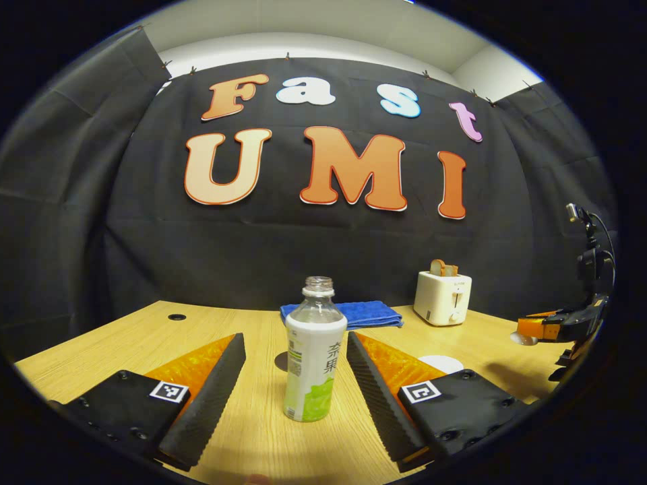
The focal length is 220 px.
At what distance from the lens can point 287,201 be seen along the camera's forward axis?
2.318 ft

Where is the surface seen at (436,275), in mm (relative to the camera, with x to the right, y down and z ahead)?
(392, 126, 665)

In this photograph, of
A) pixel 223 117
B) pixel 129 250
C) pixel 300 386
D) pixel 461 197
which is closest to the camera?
pixel 300 386

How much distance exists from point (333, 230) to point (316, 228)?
0.061 meters

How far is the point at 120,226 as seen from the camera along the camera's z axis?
587 millimetres

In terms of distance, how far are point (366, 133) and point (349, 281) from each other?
2.140 ft

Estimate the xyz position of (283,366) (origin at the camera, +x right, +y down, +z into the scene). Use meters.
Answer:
(-0.066, 0.259, 0.333)

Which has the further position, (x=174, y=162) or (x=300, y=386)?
(x=174, y=162)

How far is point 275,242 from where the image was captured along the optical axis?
70.5 cm

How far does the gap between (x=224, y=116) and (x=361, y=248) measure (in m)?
0.831

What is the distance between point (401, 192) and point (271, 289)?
0.620 m

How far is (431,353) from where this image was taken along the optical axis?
0.388 m

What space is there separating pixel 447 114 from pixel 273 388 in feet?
4.458

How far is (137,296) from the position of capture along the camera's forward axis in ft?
1.992

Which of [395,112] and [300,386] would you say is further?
[395,112]

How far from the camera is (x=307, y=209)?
71.7 centimetres

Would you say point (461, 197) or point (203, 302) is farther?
point (461, 197)

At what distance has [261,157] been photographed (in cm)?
69.7

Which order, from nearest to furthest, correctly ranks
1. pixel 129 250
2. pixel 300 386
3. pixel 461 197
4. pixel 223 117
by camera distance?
pixel 300 386
pixel 129 250
pixel 223 117
pixel 461 197

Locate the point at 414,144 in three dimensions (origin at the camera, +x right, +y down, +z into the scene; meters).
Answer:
(0.397, -0.462, 0.765)

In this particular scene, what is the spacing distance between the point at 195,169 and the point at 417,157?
0.874 m

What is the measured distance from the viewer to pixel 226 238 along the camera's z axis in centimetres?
67.6

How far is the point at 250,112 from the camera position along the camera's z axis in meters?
0.711
